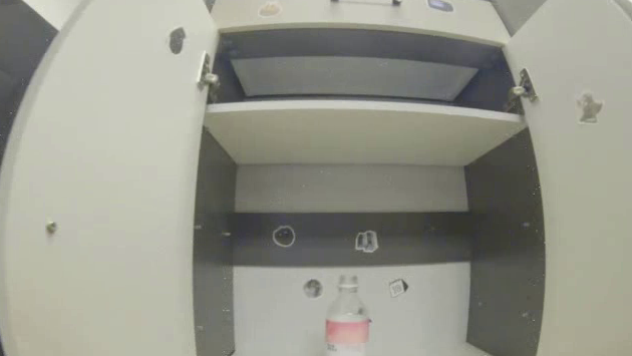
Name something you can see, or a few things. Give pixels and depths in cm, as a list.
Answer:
- cabinet (353, 130): 55.4 cm

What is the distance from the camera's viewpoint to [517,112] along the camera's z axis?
0.480 meters

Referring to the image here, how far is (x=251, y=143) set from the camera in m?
0.617

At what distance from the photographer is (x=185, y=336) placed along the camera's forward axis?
0.337 meters

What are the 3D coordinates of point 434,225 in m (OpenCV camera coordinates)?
(0.273, 0.117, 0.690)

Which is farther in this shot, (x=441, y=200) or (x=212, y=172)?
(x=441, y=200)

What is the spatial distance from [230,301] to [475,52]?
0.765 metres

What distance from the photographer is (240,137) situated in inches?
23.22

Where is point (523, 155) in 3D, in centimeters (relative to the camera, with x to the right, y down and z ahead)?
(36.2, -5.4, 47.9)

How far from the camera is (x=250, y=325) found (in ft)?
2.035

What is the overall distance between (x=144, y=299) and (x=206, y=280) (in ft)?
0.669

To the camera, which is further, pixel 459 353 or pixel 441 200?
pixel 441 200

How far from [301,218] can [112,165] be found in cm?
49.1

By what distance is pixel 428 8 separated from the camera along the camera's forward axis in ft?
1.722

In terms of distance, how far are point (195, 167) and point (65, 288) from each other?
0.289 metres

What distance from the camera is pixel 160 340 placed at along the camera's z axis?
0.275 m

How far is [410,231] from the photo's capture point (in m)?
0.687

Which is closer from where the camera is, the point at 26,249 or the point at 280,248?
the point at 26,249
